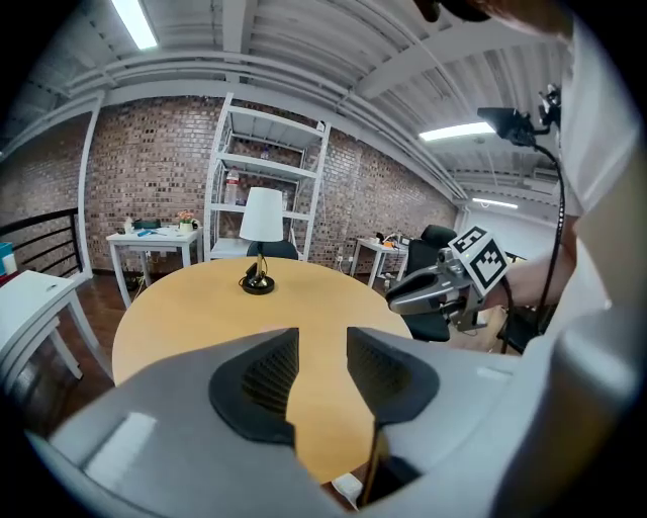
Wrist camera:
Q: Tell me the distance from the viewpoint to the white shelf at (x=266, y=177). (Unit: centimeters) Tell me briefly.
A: The white shelf at (x=266, y=177) appears at a camera distance of 176.7 centimeters.
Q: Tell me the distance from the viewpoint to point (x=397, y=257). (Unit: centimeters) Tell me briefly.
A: Point (x=397, y=257) appears at a camera distance of 346.7 centimeters.
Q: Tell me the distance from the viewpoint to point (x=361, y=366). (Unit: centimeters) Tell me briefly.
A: Point (x=361, y=366) appears at a camera distance of 9.8 centimeters.
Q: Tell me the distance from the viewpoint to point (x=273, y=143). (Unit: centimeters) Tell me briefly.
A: Point (x=273, y=143) appears at a camera distance of 159.0 centimeters.
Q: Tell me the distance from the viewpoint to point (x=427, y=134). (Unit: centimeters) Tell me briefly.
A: Point (x=427, y=134) appears at a camera distance of 149.3 centimeters.
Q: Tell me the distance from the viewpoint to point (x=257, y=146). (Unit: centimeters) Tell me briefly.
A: Point (x=257, y=146) appears at a camera distance of 158.1 centimeters.
